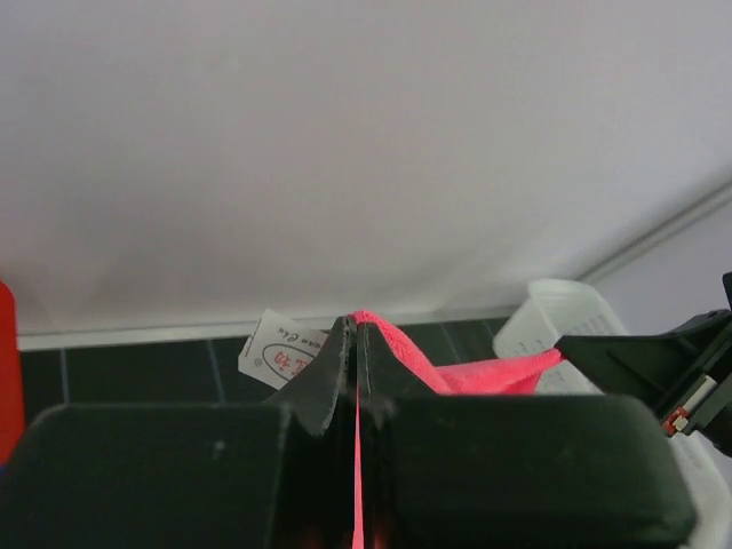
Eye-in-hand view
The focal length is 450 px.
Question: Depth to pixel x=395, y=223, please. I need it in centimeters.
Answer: about 37.4cm

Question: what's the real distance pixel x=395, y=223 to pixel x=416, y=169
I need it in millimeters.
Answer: about 62mm

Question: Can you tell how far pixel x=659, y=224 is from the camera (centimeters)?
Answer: about 66.4cm

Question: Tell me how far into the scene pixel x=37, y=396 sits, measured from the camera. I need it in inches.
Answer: about 11.0in

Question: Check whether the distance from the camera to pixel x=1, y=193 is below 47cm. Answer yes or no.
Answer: yes

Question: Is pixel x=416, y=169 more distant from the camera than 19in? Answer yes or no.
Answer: no

